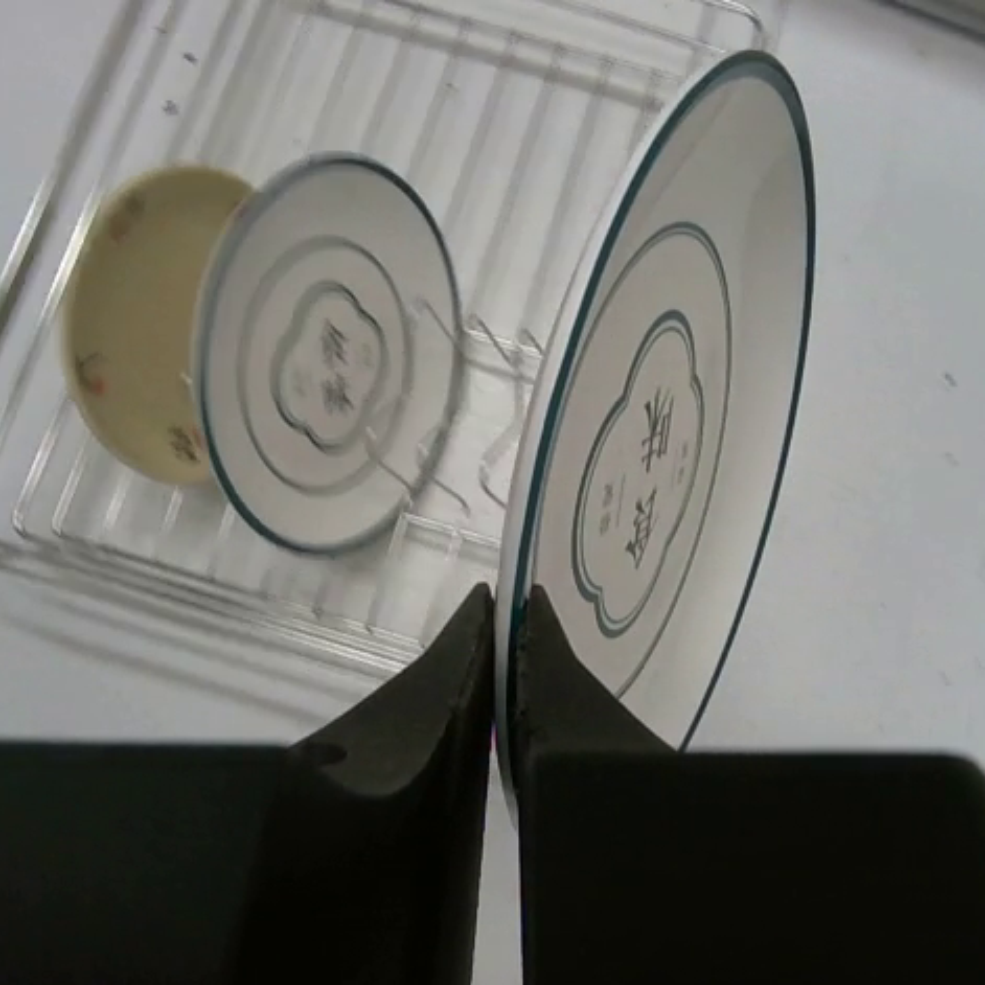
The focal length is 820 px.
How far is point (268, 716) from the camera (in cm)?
44.3
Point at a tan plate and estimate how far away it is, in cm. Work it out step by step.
Location: (128, 318)
Edge pixels: (127, 462), (168, 168)
Span in the image = √((168 − 127)² + (462 − 168)²) = 297 px
Real span ≈ 13.5 cm
Depth = focal length × real span / span in the image = 820 × 13.5 / 297 = 37.3 cm
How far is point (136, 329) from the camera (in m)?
0.377
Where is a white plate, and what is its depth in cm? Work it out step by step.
Location: (327, 318)
Edge pixels: (328, 155), (328, 551)
Span in the image = 551 − 155 = 396 px
Real span ≈ 18.6 cm
Depth = focal length × real span / span in the image = 820 × 18.6 / 396 = 38.5 cm
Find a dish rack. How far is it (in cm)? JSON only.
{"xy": [509, 105], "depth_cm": 50.7}
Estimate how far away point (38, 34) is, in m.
0.508
